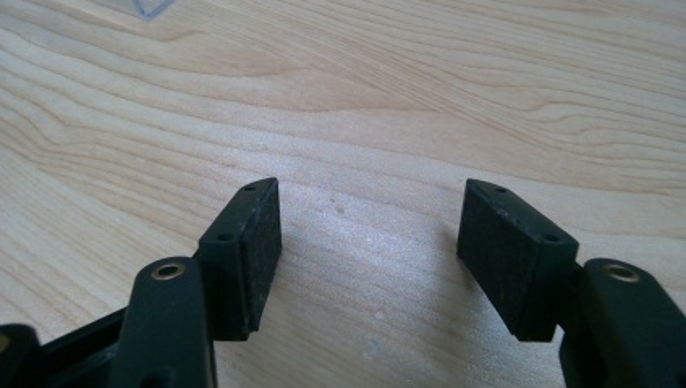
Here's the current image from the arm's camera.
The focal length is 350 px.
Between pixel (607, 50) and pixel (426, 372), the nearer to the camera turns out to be pixel (426, 372).
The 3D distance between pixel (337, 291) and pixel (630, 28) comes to 178 mm.
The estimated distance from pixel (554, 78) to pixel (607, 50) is 33 mm.
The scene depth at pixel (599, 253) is 111 mm.
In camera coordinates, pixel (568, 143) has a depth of 130 mm.
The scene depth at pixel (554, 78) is 145 mm.
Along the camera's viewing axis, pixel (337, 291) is 106 mm out.
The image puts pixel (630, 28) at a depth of 159 mm.
